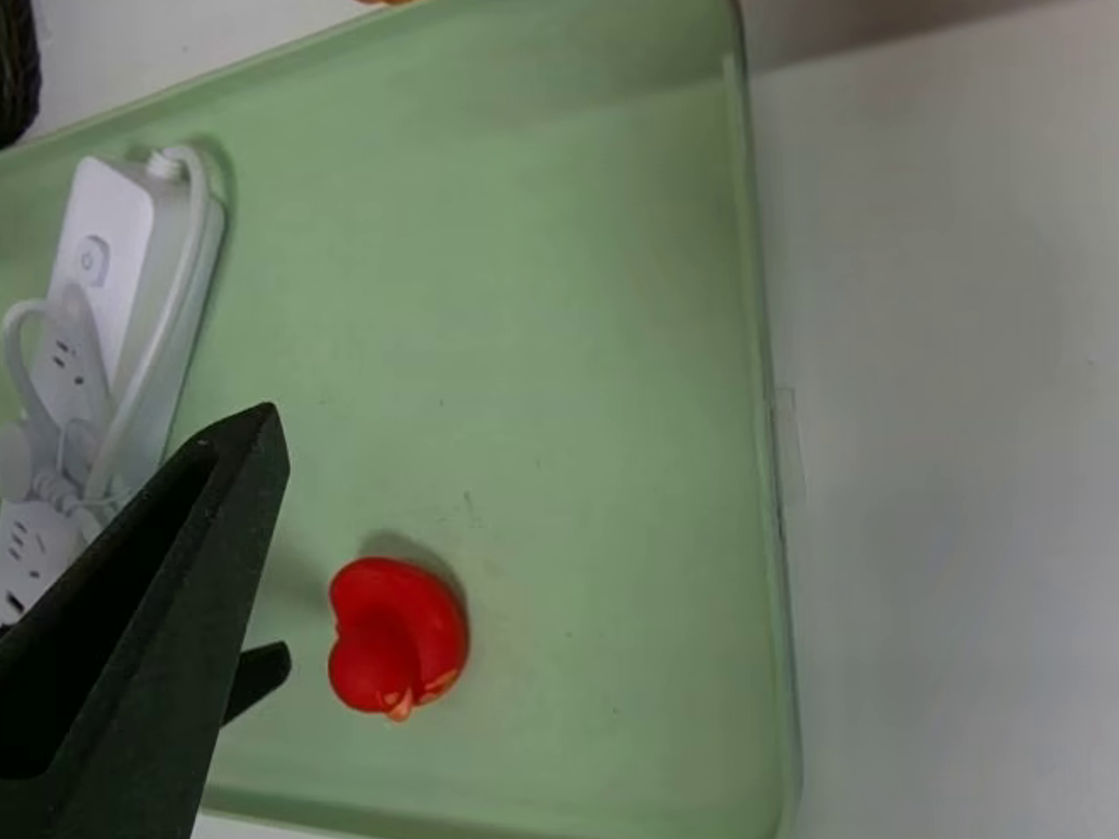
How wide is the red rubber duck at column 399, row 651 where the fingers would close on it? 3.9 centimeters
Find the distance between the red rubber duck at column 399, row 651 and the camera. 33.5 centimeters
